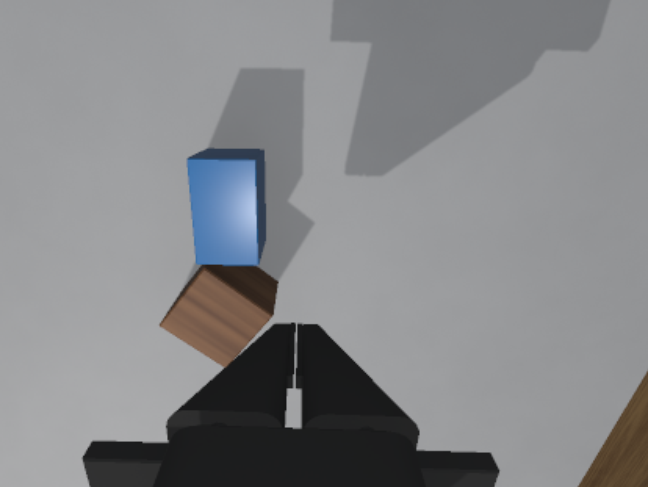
Pixel (636, 442) vs the block near (227, 205): how much deeper into the scene is the first? A rough figure will do. Write numbers in words.
Answer:
One hundred eight centimetres
The cube near (223, 309) and the block near (227, 205): distance? A rough figure will do. Write numbers in words.
Answer:
Five centimetres
How far off is the cube near (223, 309) from whoever took this picture? A rough figure will do. Write numbers in words.
Answer:
Eighteen centimetres
From the camera's point of view, is pixel (229, 13) or pixel (115, 212) farther away?
Answer:
Pixel (115, 212)
